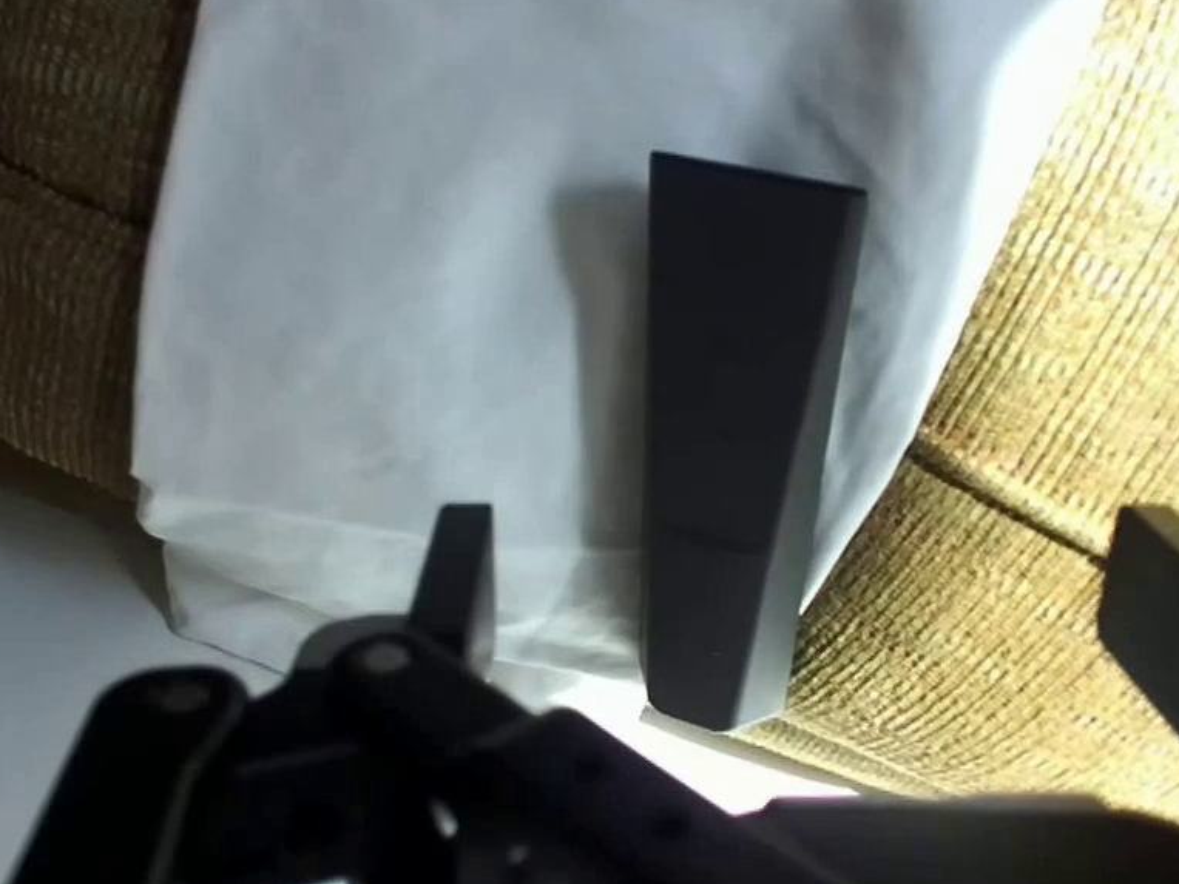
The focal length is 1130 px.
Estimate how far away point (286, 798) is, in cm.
11.2
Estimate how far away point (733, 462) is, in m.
0.264
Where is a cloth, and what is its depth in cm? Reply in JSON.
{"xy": [385, 255], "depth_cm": 26.3}
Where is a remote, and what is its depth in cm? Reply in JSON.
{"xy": [747, 375], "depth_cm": 25.4}
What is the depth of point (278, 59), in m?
0.250
